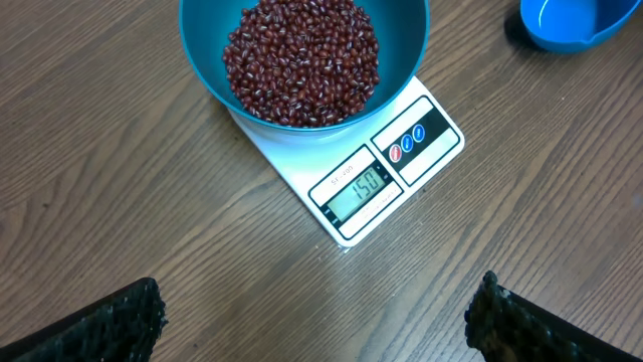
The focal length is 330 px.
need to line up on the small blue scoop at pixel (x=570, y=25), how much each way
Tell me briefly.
Roughly 24.6 cm right and 7.1 cm up.
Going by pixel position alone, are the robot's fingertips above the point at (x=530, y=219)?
No.
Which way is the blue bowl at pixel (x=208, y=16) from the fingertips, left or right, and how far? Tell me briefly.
Looks like 8.5 cm left.
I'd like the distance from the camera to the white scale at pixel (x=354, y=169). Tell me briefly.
Roughly 28.5 cm.
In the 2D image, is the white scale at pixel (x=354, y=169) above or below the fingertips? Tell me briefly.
In the 2D image, the white scale at pixel (x=354, y=169) is above the fingertips.
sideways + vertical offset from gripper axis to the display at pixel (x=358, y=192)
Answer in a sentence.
Shift 3.1 cm right and 6.1 cm down.
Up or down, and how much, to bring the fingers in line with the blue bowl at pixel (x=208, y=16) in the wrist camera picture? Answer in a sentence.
That's 7.7 cm up, gripper frame.
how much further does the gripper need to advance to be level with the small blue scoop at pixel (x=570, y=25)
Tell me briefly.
28.6 cm or so.
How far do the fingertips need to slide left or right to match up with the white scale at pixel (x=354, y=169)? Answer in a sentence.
It comes to 2.7 cm right.
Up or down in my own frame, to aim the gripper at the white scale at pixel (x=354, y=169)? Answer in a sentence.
It's down in the gripper's frame.
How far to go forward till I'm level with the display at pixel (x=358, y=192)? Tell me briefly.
18.1 cm in the pointing direction.
